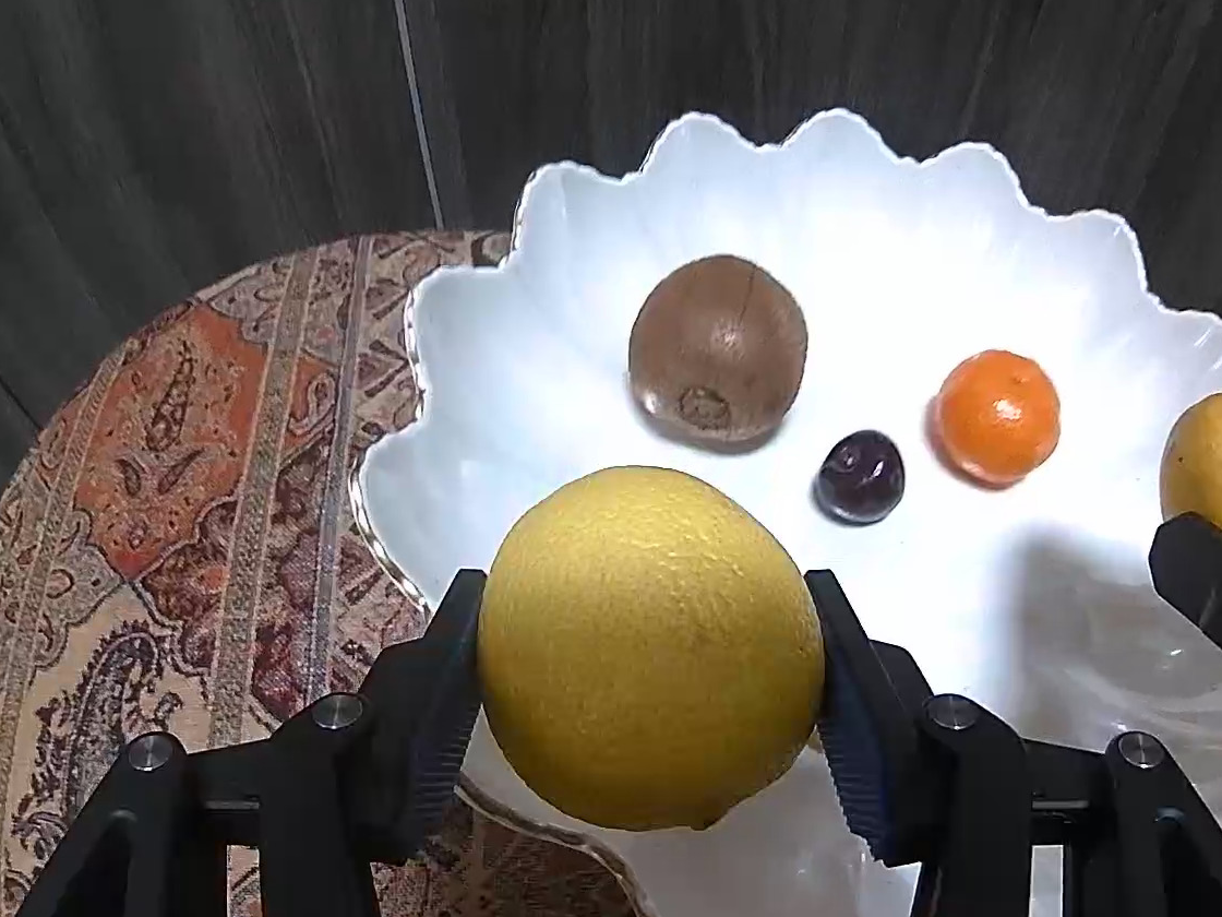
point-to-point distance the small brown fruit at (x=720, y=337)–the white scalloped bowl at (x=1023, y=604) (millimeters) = 132
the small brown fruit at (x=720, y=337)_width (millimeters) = 53
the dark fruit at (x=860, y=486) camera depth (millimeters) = 191
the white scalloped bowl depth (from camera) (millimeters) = 187
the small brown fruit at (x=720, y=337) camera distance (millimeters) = 191
